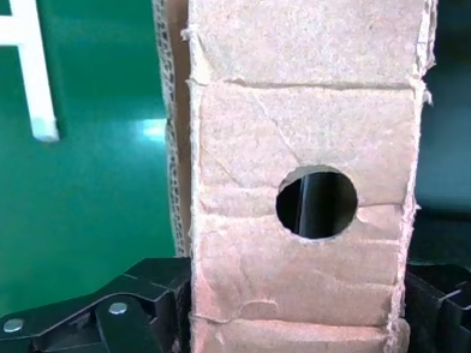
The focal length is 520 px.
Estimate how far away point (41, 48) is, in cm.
143.0
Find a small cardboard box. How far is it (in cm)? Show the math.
Position in the image: (303, 157)
Edges: (192, 199), (412, 199)
Size in the image = 412 − 192 = 220 px
Actual size ≈ 5.1 cm
Distance = focal length × actual size / size in the image = 520 × 5.1 / 220 = 12.1 cm
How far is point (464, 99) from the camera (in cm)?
37.5
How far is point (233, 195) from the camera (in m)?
0.12
